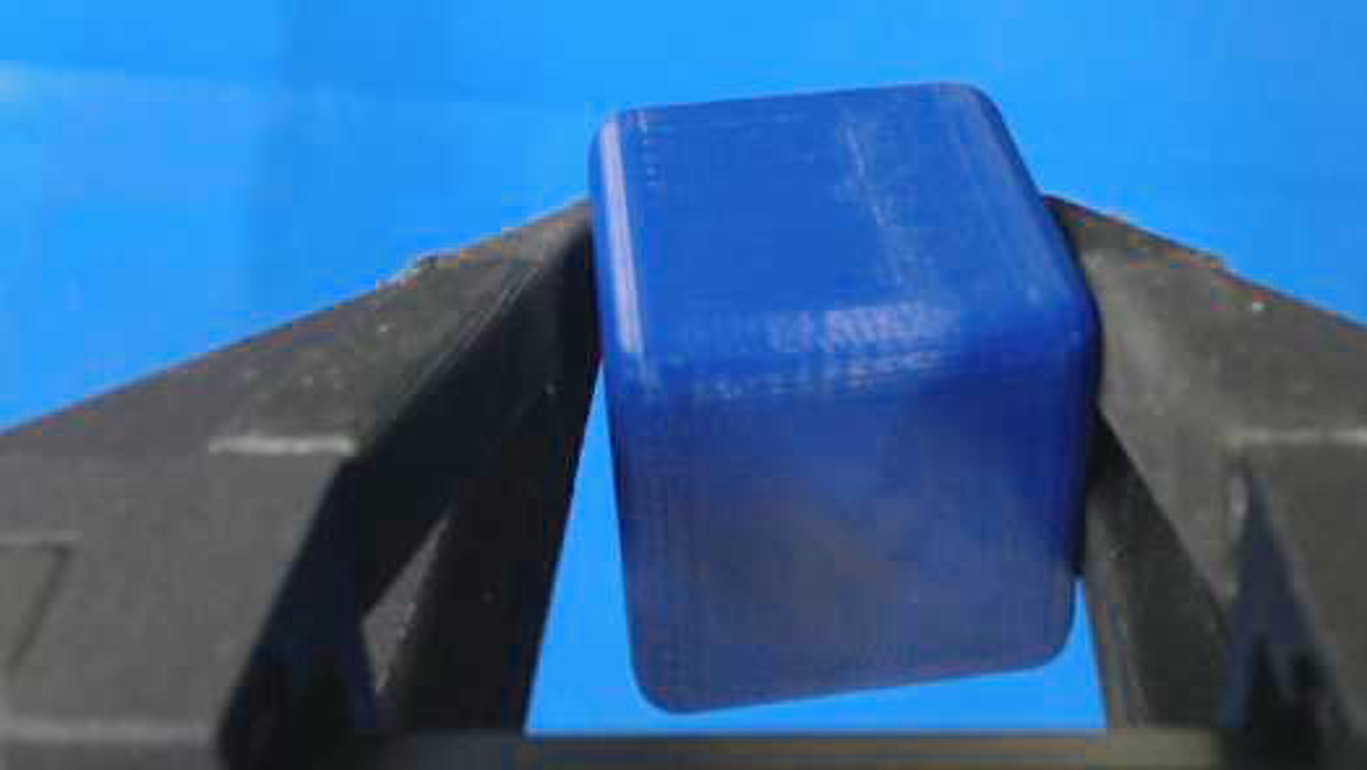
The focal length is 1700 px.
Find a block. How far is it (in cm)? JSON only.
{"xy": [830, 408], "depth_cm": 11.2}
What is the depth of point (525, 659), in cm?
13.0
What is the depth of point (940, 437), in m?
0.115
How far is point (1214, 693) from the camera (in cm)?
11.3
